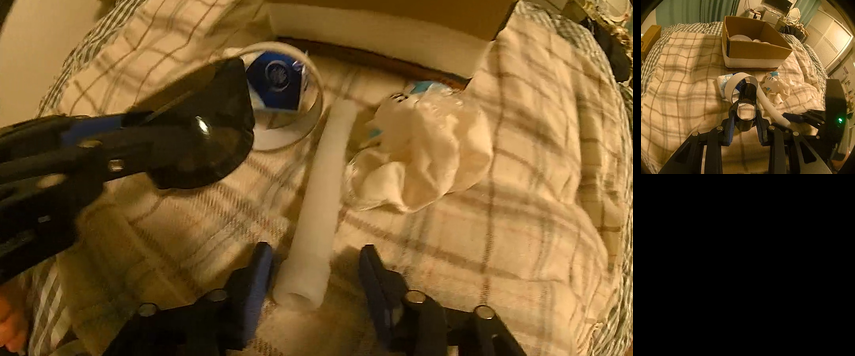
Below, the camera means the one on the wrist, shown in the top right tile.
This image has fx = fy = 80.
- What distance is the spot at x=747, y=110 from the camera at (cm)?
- Its depth is about 18.9 centimetres.
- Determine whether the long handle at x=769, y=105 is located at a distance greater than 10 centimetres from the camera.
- Yes.
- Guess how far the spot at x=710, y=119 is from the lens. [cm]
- Depth: 16.0 centimetres.
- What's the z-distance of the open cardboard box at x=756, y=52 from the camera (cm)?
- Depth: 18.0 centimetres.
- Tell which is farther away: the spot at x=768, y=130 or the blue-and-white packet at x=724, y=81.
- That's the blue-and-white packet at x=724, y=81.
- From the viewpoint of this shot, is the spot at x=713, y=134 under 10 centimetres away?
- Yes.
